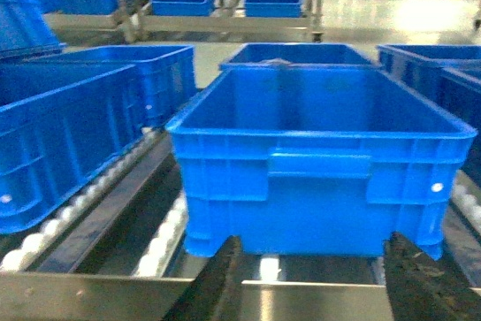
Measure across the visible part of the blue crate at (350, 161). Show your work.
Physical size ≈ 29.3 cm
Opposite edges: (178, 161), (462, 162)
Apparent size = sqrt((462 - 178)^2 + (162 - 161)^2) = 284 px
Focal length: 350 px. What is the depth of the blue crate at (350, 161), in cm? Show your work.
Depth = focal length * physical size / apparent size = 350 * 29.3 / 284 = 36.1 cm
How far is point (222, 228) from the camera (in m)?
0.413
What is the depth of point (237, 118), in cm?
77.4
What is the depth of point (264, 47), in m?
1.071
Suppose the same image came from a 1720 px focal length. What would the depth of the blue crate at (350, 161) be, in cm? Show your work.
Depth = focal length * physical size / apparent size = 1720 * 29.3 / 284 = 177.5 cm
